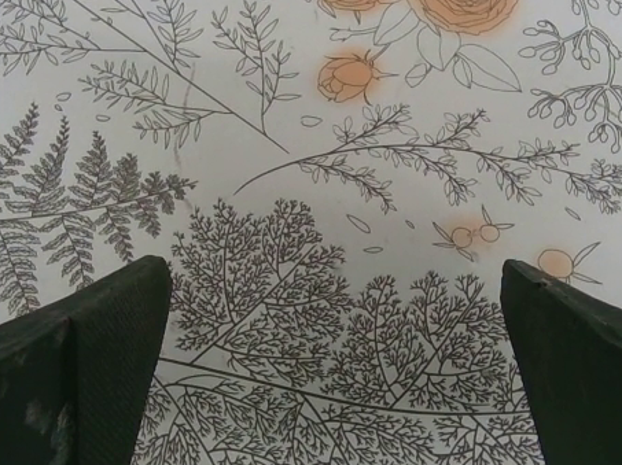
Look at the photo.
the spot at column 129, row 361 z distance from camera - 12.4 cm.
3D dist the spot at column 393, row 210 to the spot at column 136, row 200 - 8.5 cm.
the spot at column 58, row 195 depth estimate - 18.2 cm.
the spot at column 430, row 430 to the spot at column 591, row 327 dist - 8.1 cm.
depth at the spot at column 591, row 327 - 9.4 cm.
the spot at column 117, row 148 camera range - 18.4 cm.
true distance the spot at column 117, row 148 to the spot at column 58, row 195 - 2.5 cm.
the spot at column 136, row 200 z distance from camera - 18.0 cm.
